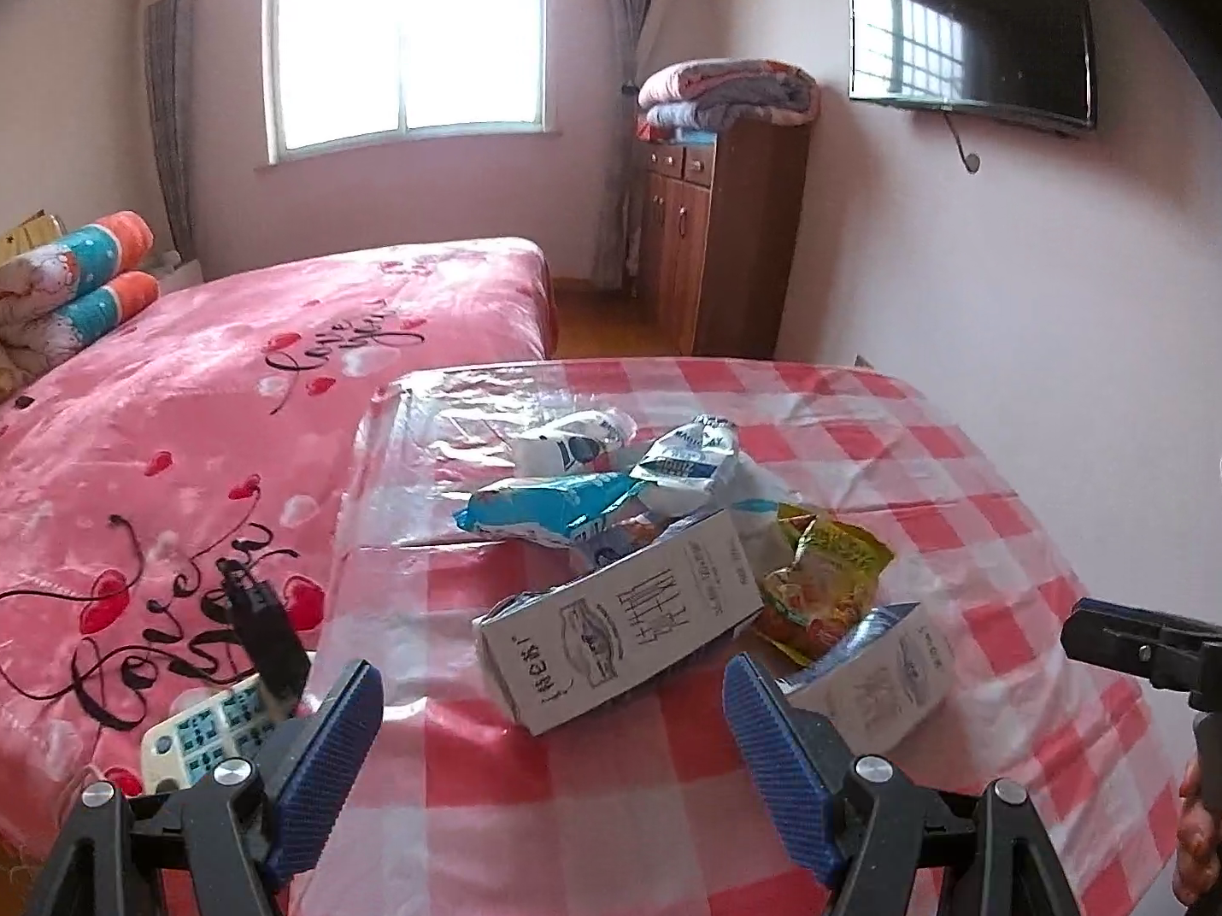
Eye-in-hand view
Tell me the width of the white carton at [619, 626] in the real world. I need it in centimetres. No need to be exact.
5 centimetres
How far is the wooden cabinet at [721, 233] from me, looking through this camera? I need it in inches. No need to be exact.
55 inches
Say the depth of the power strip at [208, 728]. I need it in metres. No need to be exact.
0.28 metres
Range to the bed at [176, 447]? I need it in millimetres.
613 millimetres
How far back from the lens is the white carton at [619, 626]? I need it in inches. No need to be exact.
9 inches
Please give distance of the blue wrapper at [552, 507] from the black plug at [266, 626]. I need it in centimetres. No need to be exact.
20 centimetres
